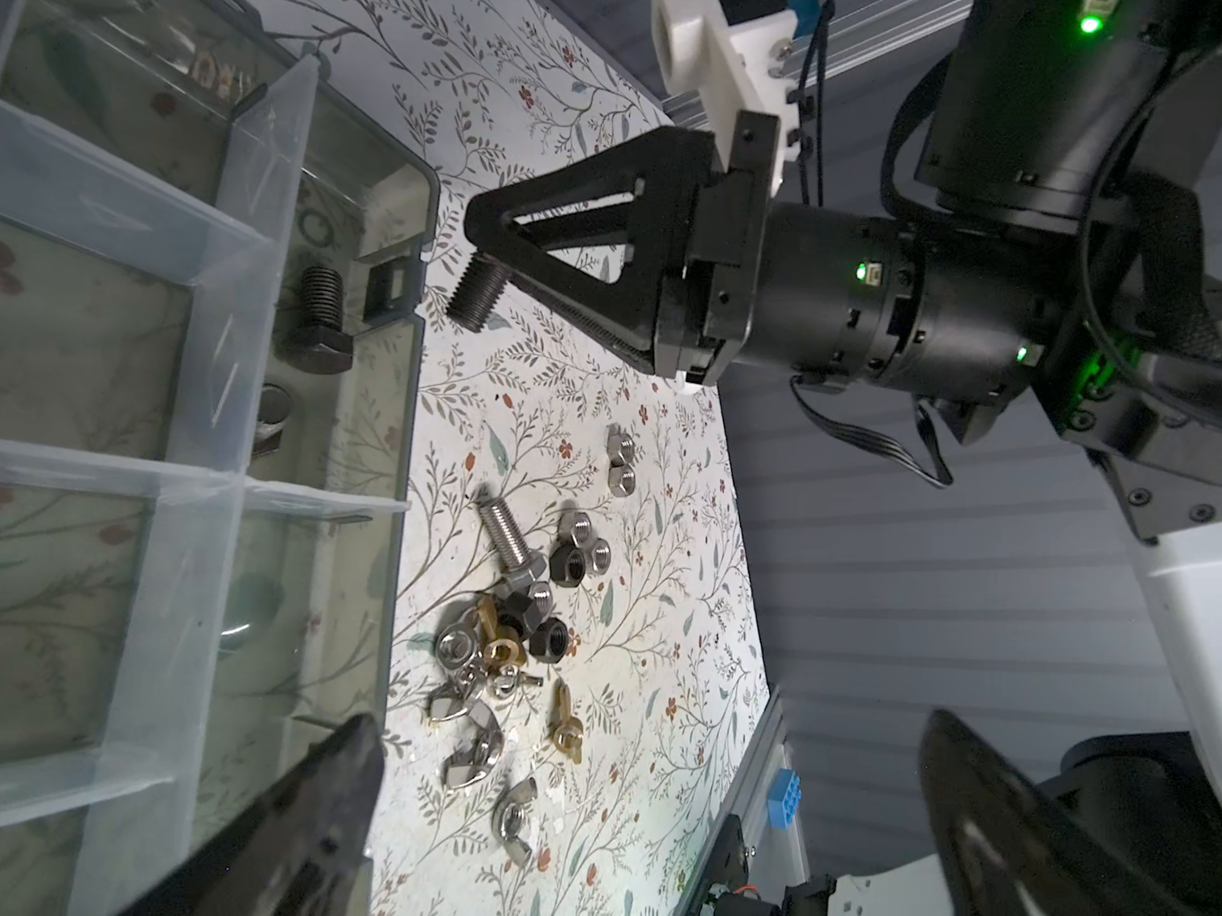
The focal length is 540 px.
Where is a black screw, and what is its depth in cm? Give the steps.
Location: (319, 347)
Edges: (316, 266), (316, 373)
Span in the image = 373 - 266 = 107 px
Real span ≈ 4.3 cm
Depth = focal length · real span / span in the image = 540 · 4.3 / 107 = 21.7 cm
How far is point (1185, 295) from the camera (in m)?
0.156
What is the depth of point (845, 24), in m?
0.594
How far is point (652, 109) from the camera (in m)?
0.615
